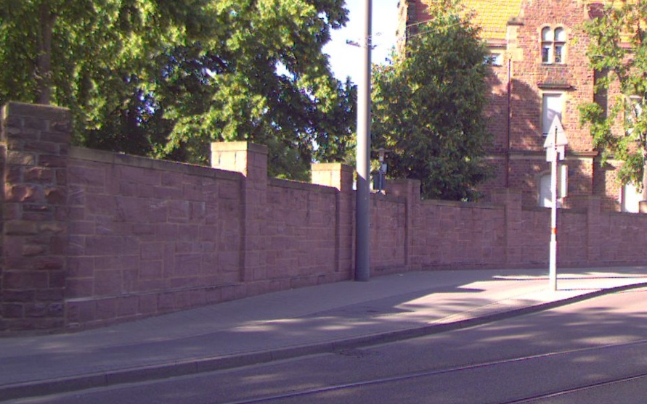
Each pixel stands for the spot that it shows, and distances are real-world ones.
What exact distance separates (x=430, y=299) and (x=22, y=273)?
697 cm

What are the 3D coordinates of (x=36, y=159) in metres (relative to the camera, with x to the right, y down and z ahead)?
(-3.54, -0.50, 9.16)

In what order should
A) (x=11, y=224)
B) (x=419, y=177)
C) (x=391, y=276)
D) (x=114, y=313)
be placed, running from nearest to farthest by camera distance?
(x=11, y=224) < (x=114, y=313) < (x=391, y=276) < (x=419, y=177)

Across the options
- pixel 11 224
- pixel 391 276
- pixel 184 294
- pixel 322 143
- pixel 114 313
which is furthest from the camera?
pixel 322 143

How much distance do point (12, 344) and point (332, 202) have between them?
944 centimetres

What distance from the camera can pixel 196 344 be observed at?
329 inches

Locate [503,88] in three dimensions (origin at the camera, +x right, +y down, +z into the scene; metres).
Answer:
(11.08, -6.70, 43.50)

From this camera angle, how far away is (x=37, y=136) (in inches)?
361

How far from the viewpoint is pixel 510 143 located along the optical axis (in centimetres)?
4279

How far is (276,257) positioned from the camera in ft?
47.0

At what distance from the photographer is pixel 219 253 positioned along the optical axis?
1253 cm

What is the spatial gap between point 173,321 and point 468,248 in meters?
14.8

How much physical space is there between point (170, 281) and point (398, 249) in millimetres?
10561

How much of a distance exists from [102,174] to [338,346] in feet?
12.9

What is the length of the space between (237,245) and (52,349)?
5.39 metres

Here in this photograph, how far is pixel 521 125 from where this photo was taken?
42830 mm

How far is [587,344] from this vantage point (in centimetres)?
930

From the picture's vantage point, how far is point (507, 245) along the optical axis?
24.0m

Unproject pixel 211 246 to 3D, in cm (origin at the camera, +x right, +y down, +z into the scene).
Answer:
(-189, 73, 1234)

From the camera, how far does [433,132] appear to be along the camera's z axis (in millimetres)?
26655

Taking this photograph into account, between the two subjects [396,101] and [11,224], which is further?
[396,101]

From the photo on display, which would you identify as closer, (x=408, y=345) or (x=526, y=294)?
(x=408, y=345)
